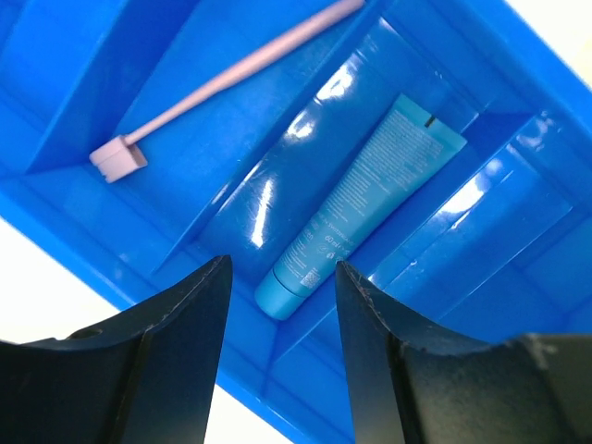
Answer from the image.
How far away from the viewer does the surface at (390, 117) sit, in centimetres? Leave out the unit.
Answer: 20.3
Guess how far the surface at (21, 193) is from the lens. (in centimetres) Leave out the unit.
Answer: 17.0
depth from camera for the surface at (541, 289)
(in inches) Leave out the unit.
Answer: 7.6
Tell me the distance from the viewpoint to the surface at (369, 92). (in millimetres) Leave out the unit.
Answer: 208
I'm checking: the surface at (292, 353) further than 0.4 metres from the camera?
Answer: no
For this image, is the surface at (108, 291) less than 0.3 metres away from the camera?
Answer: yes
